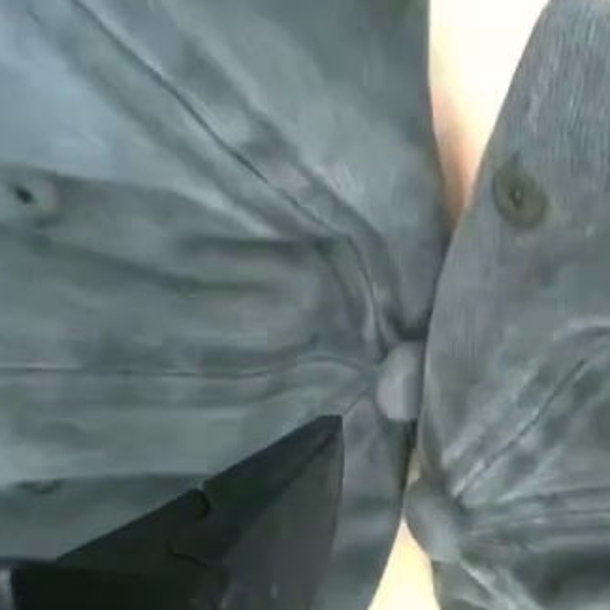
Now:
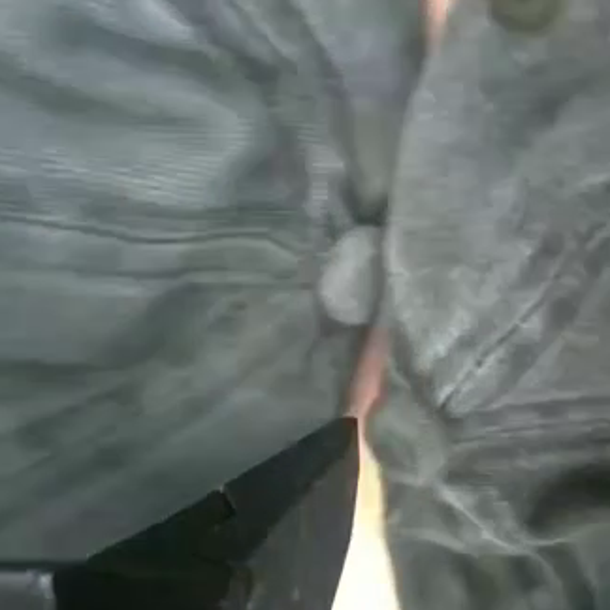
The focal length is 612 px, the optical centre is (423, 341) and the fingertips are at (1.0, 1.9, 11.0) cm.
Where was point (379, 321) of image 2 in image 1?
[420, 421]
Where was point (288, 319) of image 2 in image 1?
[353, 419]
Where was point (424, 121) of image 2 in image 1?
[451, 274]
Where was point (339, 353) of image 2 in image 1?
[395, 444]
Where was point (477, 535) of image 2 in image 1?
[505, 607]
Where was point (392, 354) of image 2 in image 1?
[426, 451]
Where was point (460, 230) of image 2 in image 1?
[477, 358]
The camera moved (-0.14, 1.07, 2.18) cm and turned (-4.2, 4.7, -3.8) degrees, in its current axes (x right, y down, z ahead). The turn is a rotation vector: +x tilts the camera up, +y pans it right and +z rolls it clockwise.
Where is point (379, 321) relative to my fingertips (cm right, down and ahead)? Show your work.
Match in image 1: (420, 421)
Lens distortion: small
With the camera's turn undone = (420, 421) rotated by (4.2, -4.7, 3.8) degrees = (366, 374)
Disparity in y = 374 - 321 = 53 px
Pixels from centre = 374 - 341 = 33 px
Depth = (focal length · move down - pixels from centre · move ahead) / disparity = (612 · 1.07 - 33 · 2.18) / 53 = (654.84 - 71.94) / 53 = 582.9 / 53 = 11.0 cm
Right of the camera = (x - centre x) · depth / focal length = (379 - 423) · 11.0 / 612 = -0.8 cm
Down from the camera = (y - centre y) · depth / focal length = (321 - 341) · 11.0 / 612 = -0.4 cm
From the fingertips = (right, down, depth) - fingertips = (-0.8, -0.4, 11.0) - (1.0, 1.9, 11.0) = (-1.8, -2.3, 0.0) cm
Between the fingers? no
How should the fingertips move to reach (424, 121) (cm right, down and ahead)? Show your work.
Match in image 1: (451, 274)
Lens distortion: small
With the camera's turn undone = (451, 274) rotated by (4.2, -4.7, 3.8) degrees = (407, 229)
Disparity in y = 229 - 121 = 108 px
Pixels from centre = 229 - 341 = -112 px
Depth = (focal length · move down - pixels from centre · move ahead) / disparity = (612 · 1.07 - (-112) · 2.18) / 108 = (654.84 - (-244.16)) / 108 = 899 / 108 = 8.3 cm
Right of the camera = (x - centre x) · depth / focal length = (424 - 423) · 8.3 / 612 = 0.0 cm
Down from the camera = (y - centre y) · depth / focal length = (121 - 341) · 8.3 / 612 = -3.0 cm
From the fingertips = (right, down, depth) - fingertips = (0.0, -3.0, 8.3) - (1.0, 1.9, 11.0) = (-1.0, -4.9, -2.7) cm
Between the fingers? no
